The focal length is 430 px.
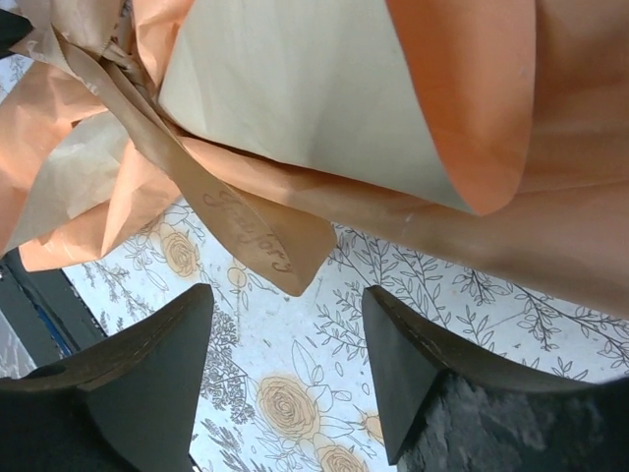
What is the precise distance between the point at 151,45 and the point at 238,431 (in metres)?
0.217

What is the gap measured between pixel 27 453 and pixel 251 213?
0.090 m

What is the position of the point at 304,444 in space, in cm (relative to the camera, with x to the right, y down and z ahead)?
(-0.6, 11.6, 23.3)

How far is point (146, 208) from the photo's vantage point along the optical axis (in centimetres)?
20.7

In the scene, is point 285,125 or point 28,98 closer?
point 285,125

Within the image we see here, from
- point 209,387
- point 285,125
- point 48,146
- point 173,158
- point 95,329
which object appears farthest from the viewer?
point 95,329

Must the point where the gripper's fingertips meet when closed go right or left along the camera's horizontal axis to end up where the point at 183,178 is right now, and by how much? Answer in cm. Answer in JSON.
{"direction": "left", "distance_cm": 3.2}

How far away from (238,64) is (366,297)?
83mm

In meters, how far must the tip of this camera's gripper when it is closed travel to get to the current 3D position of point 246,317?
0.090

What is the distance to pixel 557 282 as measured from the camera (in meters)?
0.093

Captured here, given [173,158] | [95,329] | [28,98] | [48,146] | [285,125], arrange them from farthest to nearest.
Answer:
[95,329]
[48,146]
[28,98]
[173,158]
[285,125]

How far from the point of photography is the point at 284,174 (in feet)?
0.439

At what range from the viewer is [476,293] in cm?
16.8

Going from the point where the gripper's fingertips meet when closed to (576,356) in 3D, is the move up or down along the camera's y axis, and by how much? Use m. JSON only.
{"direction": "down", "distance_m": 0.023}

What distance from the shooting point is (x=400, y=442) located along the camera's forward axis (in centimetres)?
10.2

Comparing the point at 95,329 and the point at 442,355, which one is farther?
the point at 95,329

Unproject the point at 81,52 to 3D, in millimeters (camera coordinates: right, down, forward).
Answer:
(-95, -75, 168)

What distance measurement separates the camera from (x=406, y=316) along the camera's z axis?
0.367ft

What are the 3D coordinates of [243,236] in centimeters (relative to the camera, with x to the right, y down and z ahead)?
(-2.3, 0.0, 13.2)

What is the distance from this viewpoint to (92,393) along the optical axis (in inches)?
2.32

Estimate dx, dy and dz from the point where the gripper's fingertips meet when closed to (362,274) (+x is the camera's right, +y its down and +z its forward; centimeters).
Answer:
(3.1, -0.3, 4.1)

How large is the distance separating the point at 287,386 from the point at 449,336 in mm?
150

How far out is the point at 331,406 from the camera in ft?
0.709

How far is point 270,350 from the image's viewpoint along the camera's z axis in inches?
8.98

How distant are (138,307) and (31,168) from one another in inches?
4.20
